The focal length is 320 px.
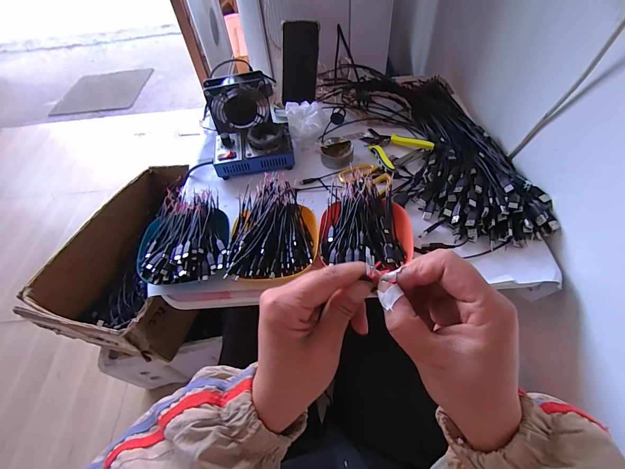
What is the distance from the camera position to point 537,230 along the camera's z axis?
1.561 ft

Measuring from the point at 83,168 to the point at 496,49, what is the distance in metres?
1.622

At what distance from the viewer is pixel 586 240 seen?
1.373 ft

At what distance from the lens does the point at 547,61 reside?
46.2cm

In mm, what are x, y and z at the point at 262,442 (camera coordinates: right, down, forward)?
(-35, 147, 227)

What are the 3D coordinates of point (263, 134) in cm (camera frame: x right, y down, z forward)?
(-9.2, -18.8, 60.3)

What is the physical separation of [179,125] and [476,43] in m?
1.385

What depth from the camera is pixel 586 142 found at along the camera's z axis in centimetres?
40.9

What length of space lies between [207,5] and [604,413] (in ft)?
5.832

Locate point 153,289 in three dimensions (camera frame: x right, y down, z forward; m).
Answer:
(-0.240, 0.084, 0.485)

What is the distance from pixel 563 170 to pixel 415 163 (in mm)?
223

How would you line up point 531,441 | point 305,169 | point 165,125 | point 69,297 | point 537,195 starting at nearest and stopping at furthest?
point 531,441 → point 537,195 → point 305,169 → point 69,297 → point 165,125

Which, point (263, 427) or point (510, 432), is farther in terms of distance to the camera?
point (263, 427)

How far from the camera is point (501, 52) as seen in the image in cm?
57.4

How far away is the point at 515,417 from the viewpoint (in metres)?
0.202

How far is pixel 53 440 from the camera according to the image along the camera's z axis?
31.95 inches

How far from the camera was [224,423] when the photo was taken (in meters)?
0.232

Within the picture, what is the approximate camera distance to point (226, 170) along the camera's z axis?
0.602 meters

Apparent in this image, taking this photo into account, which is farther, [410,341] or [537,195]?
[537,195]

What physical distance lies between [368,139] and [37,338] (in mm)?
1119

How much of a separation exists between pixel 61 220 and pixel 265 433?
54.92 inches

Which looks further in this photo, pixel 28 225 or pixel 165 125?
pixel 165 125

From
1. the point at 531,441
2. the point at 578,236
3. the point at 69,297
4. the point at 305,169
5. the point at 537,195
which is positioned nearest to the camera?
the point at 531,441
